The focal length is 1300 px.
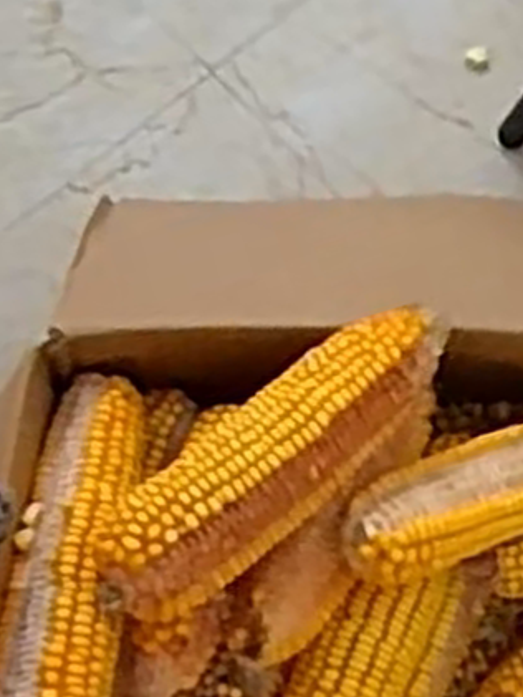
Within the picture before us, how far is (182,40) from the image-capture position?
0.989 m

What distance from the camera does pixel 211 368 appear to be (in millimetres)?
639

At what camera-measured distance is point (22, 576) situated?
582mm

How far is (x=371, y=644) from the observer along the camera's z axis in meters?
0.601

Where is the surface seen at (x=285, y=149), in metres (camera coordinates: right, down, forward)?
(0.017, -0.147, 0.977)

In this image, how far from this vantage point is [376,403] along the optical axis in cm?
57.0

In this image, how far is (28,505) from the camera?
1.947 feet

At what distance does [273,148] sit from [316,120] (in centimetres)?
3.9

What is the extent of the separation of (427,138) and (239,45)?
0.157 m

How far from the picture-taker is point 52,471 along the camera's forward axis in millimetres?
601

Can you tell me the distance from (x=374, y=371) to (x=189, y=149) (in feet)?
1.480

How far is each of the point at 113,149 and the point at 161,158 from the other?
3.6 centimetres

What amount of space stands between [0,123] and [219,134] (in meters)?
0.162

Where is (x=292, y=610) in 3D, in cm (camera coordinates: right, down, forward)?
(1.4, 11.8, 58.3)

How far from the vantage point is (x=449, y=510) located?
57.8 centimetres

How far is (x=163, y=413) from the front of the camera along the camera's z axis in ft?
2.135

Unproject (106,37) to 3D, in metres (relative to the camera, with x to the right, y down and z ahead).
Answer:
(-0.117, -0.234, 0.996)
